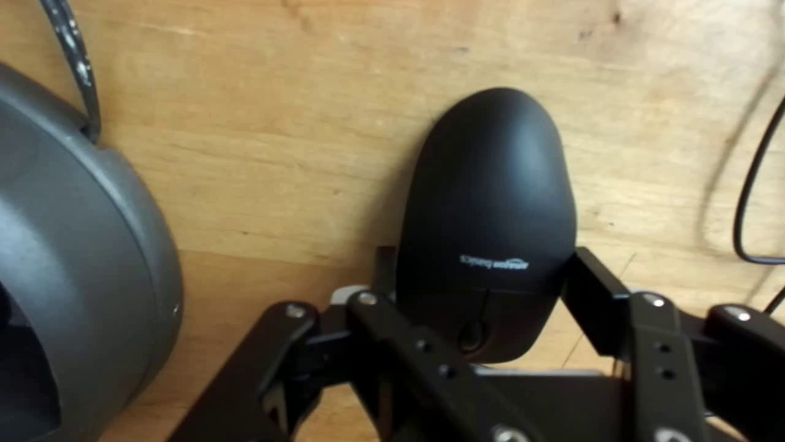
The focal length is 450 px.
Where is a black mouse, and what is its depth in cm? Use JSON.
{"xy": [486, 249], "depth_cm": 14.0}
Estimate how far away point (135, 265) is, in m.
0.155
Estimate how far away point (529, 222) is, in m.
0.140
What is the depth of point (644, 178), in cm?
16.8
